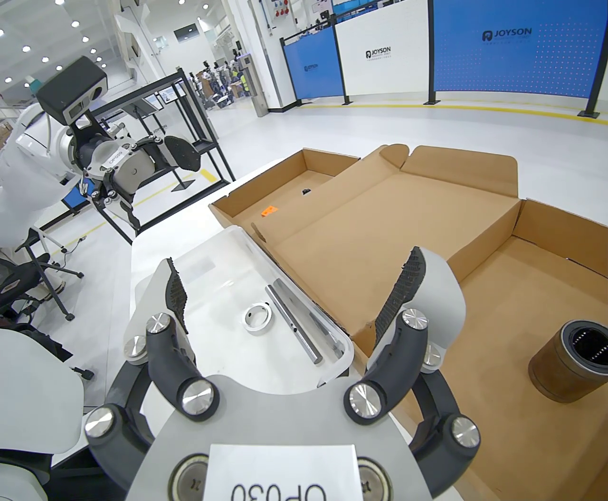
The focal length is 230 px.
Looking at this photo, what's the depth of the spot at <76, 235> in meters?
Depth: 2.96 m.

The spot at <103, 269> farther than the spot at <509, 244> by in meters?
Estimated 1.75 m.

Is the spot at <414, 115> nearer to the point the photo was taken from than the spot at <223, 378>? Write 1 for yes and 0 for no.
0

Looking at this photo, what's the depth of the spot at <124, 285> in meters?
It's roughly 1.76 m from the lens.

